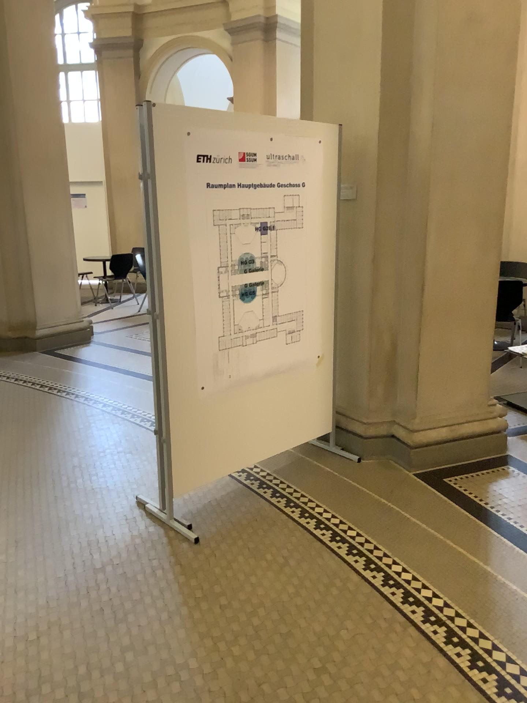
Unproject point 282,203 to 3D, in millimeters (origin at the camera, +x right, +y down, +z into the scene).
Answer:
(94, -758, 3023)

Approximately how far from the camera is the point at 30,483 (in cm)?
333

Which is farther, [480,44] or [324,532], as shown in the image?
[480,44]

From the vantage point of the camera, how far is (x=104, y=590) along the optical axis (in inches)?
93.8

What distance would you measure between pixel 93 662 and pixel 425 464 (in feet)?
6.98

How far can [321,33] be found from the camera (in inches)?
134

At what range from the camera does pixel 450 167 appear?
3.15m

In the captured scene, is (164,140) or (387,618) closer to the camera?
(387,618)

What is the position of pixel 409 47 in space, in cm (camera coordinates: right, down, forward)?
(77, -162, 312)

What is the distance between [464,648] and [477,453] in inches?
65.0

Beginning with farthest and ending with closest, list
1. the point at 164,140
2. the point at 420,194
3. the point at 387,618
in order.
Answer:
1. the point at 420,194
2. the point at 164,140
3. the point at 387,618

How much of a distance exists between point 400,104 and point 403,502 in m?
2.14

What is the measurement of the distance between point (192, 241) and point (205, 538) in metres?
1.38

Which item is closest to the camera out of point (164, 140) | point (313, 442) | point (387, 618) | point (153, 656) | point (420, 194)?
point (153, 656)

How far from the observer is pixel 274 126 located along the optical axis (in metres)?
2.91

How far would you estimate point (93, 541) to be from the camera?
2.74 m

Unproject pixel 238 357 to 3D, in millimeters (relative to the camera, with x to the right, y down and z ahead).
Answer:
(-133, 39, 2992)

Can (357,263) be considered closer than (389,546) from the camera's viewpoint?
No

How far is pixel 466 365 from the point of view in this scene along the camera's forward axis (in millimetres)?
3523

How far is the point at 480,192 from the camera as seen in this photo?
3.28 metres

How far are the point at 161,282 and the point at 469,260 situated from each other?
1.81 meters

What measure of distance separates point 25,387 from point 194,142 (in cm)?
317

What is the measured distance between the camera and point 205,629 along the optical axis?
2.16 m
